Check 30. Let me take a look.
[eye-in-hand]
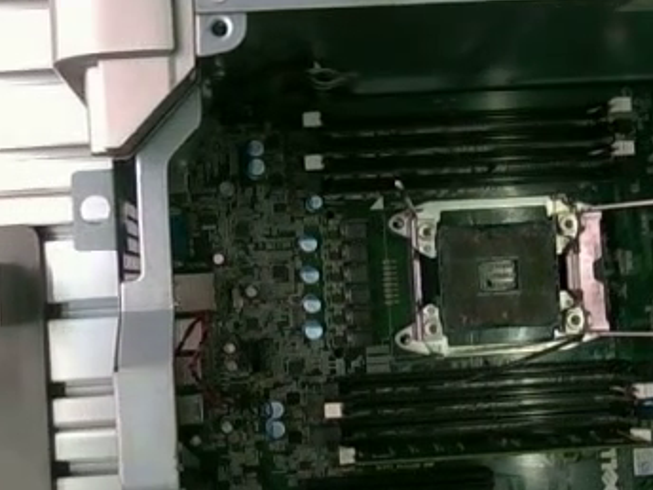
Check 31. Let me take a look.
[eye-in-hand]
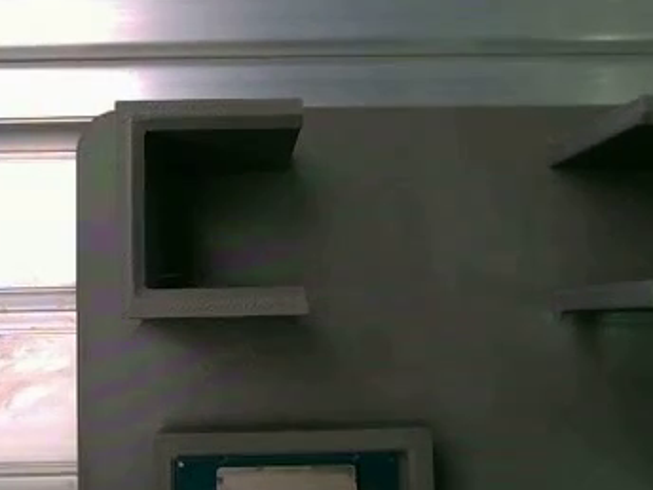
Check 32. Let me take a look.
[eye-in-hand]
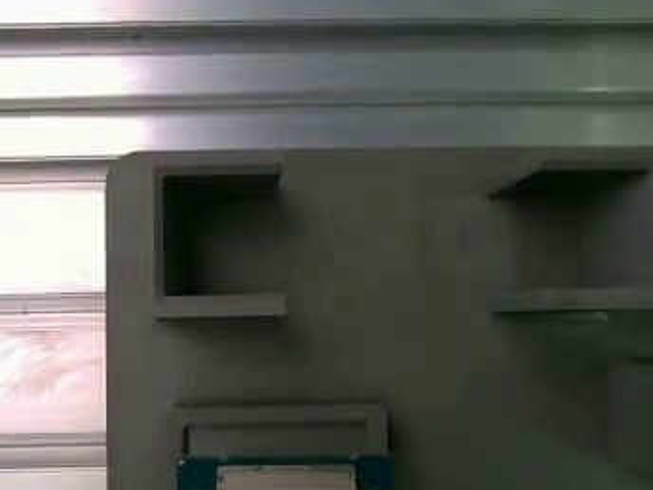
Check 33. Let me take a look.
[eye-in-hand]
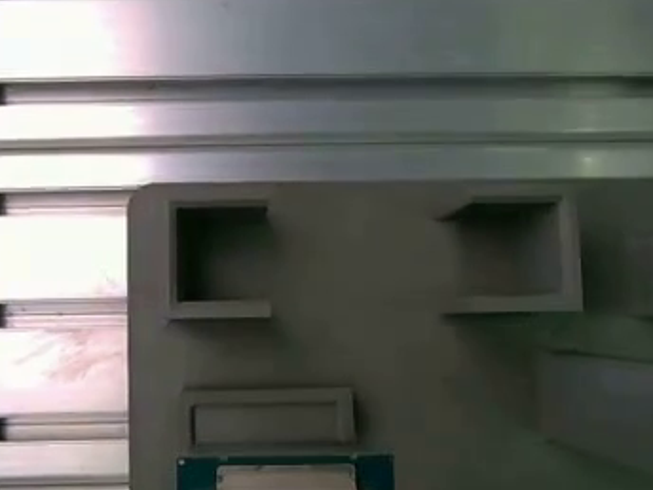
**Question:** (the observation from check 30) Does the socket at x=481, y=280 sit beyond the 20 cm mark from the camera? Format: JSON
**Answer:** {"result": true}

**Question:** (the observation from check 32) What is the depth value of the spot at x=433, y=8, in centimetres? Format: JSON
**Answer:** {"result_cm": 23.2}

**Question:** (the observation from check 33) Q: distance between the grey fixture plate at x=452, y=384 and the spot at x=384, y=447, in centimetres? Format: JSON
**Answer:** {"result_cm": 3.2}

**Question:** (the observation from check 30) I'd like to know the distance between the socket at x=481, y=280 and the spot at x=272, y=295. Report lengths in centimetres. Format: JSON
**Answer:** {"result_cm": 10.1}

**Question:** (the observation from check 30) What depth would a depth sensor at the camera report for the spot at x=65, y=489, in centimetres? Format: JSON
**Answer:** {"result_cm": 36.2}

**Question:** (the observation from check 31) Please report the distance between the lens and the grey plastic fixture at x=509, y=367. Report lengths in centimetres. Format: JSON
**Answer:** {"result_cm": 17.4}

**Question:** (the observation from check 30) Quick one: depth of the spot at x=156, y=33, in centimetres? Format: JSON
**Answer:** {"result_cm": 21.1}

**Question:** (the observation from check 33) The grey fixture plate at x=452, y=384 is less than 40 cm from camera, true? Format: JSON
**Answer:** {"result": true}

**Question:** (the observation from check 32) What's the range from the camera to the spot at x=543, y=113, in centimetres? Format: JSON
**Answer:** {"result_cm": 23.4}

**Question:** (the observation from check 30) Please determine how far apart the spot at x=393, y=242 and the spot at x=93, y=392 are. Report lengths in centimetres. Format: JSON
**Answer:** {"result_cm": 16.7}

